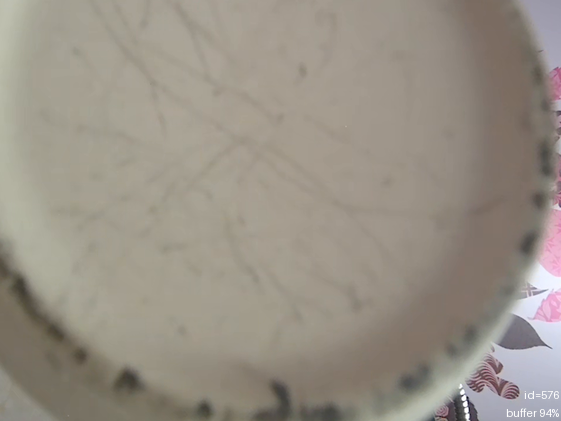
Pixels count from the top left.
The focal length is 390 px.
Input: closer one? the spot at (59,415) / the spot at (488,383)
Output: The spot at (59,415).
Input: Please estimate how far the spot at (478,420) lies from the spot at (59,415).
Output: About 779 millimeters.
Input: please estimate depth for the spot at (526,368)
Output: About 695 millimeters.
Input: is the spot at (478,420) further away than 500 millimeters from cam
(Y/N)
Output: Y.
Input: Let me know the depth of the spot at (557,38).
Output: About 685 millimeters.
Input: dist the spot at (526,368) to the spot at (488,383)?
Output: About 59 millimeters.
